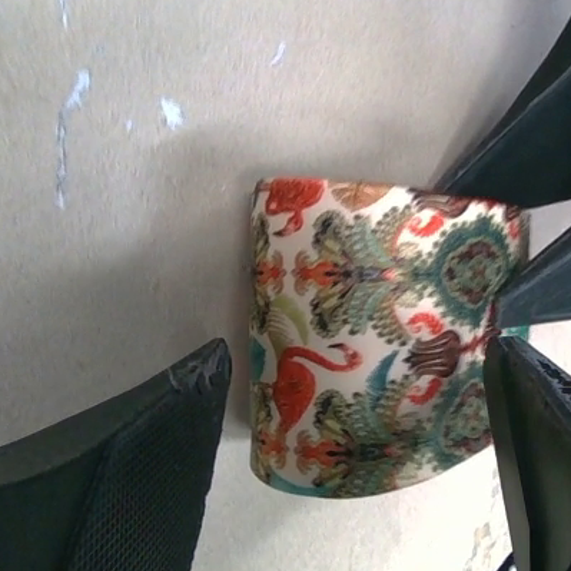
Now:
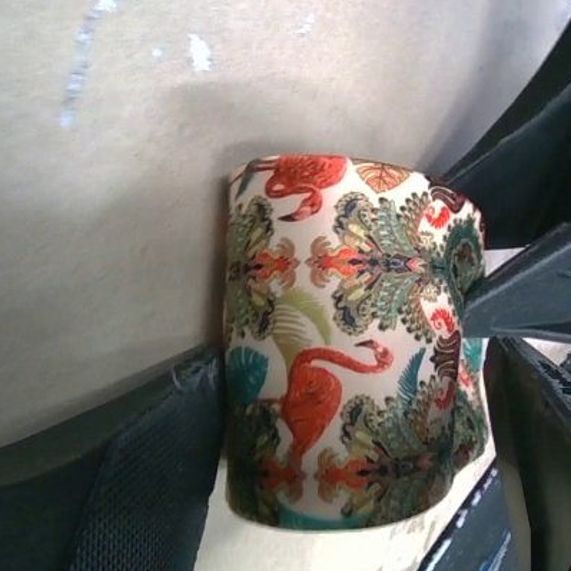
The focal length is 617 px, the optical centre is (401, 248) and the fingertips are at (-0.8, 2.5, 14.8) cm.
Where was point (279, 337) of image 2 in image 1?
[272, 333]
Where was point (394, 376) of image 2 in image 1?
[362, 375]
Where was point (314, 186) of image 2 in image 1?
[296, 207]
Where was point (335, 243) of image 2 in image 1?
[313, 257]
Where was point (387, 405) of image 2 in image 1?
[354, 400]
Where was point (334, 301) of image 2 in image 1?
[311, 307]
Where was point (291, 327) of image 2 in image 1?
[279, 326]
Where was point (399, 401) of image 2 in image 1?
[367, 396]
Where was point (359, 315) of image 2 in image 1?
[332, 321]
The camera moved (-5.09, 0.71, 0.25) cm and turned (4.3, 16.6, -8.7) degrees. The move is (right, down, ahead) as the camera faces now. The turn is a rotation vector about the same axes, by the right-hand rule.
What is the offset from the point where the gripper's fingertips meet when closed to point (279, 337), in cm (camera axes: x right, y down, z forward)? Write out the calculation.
Same point in image 1: (272, 333)
Lens distortion: small
Corrected for the turn = (272, 333) rotated by (-4.3, -16.6, 8.7) degrees = (47, 356)
Shift in x = 47 − 279 = -232 px
Pixels from centre = 47 − 401 = -354 px
Depth = (focal length × move right − pixels from centre × move ahead) / shift = (617 × (-5.09) − (-354) × 0.25) / (-232) = (-3140.53 − (-88.5)) / (-232) = -3052.03 / (-232) = 13.2 cm
Right of the camera = (x − centre x) × depth / focal length = (279 − 401) × 13.2 / 617 = -2.6 cm
Down from the camera = (y − centre y) × depth / focal length = (337 − 248) × 13.2 / 617 = 1.9 cm
Offset = (right, down, depth) − fingertips = (-2.6, 1.9, 13.2) − (-0.8, 2.5, 14.8) = (-1.8, -0.6, -1.6) cm
Would the fingertips close on that exact spot? maybe
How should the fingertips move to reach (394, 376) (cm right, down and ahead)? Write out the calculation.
Same point in image 1: (362, 375)
Lens distortion: small
Corrected for the turn = (362, 375) rotated by (-4.3, -16.6, 8.7) degrees = (147, 412)
Shift in x = 147 − 394 = -247 px
Pixels from centre = 147 − 401 = -254 px
Depth = (focal length × move right − pixels from centre × move ahead) / shift = (617 × (-5.09) − (-254) × 0.25) / (-247) = (-3140.53 − (-63.5)) / (-247) = -3077.03 / (-247) = 12.5 cm
Right of the camera = (x − centre x) × depth / focal length = (394 − 401) × 12.5 / 617 = -0.1 cm
Down from the camera = (y − centre y) × depth / focal length = (376 − 248) × 12.5 / 617 = 2.6 cm
Offset = (right, down, depth) − fingertips = (-0.1, 2.6, 12.5) − (-0.8, 2.5, 14.8) = (0.7, 0.1, -2.3) cm
Would the fingertips close on that exact spot? maybe
